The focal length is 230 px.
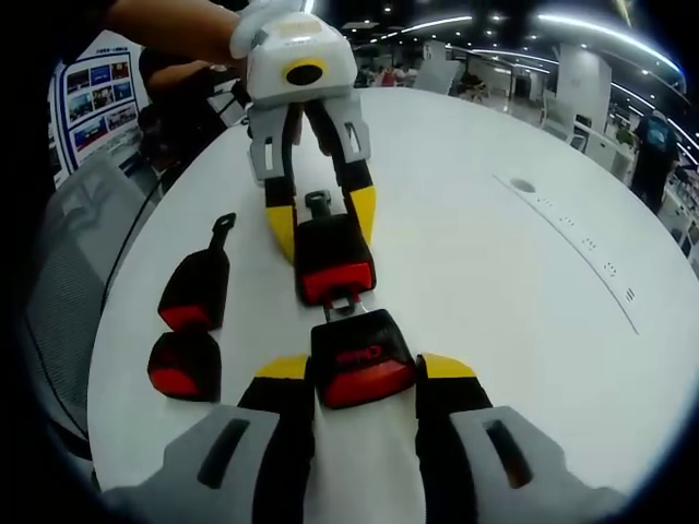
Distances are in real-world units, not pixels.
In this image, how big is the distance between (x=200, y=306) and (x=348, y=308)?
10.1cm

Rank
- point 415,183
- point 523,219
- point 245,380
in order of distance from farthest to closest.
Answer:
point 415,183 > point 523,219 > point 245,380

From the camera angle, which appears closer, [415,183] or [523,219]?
[523,219]

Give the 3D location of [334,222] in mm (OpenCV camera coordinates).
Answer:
(-16, -29, 175)

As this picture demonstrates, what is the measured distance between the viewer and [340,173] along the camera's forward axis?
0.17m

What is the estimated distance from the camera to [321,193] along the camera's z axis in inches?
9.80

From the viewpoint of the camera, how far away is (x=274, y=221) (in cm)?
16.6

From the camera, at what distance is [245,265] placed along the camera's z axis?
7.42 inches

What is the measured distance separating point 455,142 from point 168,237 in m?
0.51

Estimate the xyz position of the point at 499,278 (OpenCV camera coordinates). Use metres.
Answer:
(0.112, 0.015, 0.155)

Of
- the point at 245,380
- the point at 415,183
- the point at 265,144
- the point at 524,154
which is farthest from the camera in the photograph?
the point at 524,154

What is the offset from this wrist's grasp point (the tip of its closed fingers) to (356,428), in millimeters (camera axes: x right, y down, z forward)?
(-4, 25, -29)

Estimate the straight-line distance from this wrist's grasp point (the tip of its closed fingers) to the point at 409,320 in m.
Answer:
0.04

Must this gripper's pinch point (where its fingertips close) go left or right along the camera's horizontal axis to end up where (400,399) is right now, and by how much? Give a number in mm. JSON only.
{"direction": "right", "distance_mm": 20}

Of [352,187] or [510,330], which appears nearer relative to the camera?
[510,330]

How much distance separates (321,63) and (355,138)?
74 millimetres

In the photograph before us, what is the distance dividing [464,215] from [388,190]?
0.09m

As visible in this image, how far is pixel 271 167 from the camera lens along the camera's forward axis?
0.16m

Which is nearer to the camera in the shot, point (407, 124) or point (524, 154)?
point (524, 154)

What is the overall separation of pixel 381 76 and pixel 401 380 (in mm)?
5529

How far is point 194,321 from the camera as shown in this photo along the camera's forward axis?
0.13 m

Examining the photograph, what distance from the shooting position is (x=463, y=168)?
293 mm

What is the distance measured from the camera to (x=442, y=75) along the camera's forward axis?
3.343ft

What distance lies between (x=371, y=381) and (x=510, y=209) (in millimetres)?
241

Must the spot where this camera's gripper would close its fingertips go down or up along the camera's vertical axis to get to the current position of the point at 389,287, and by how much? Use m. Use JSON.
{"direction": "up", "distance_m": 0.042}

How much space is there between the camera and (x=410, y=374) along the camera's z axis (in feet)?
0.32

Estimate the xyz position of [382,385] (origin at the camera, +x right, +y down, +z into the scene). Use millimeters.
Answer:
(12, 58, 95)
